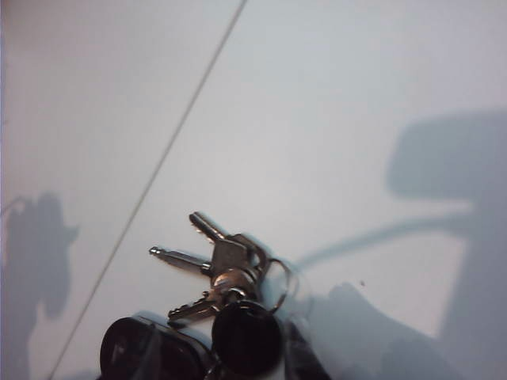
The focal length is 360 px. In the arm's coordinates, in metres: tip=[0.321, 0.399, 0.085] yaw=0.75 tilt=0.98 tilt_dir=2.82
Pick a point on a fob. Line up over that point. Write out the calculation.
Fob: at (151, 351)
Where the gripper would land: (304, 319)
Error right in the picture ~ -0.009 m
Error up in the picture ~ -0.005 m
Picture right, in the arm's axes = (cos(yaw), sin(yaw)) = (cos(0.75), sin(0.75)) = (0.732, 0.682)
Picture up, in the arm's axes = (-sin(yaw), cos(yaw)) = (-0.682, 0.732)
Move = error right * picture right + error up * picture up = -0.009 * (0.732, 0.682) + (-0.005) * (-0.682, 0.732) = (-0.003, -0.010) m
Target = tip + move = (0.321, 0.399) + (-0.003, -0.010) = (0.318, 0.389) m
Length of the move = sqrt((-0.003)**2 + (-0.010)**2) = 0.010 m
Lined up already (within 0.02 m)? 0.010 < 0.02, so yes
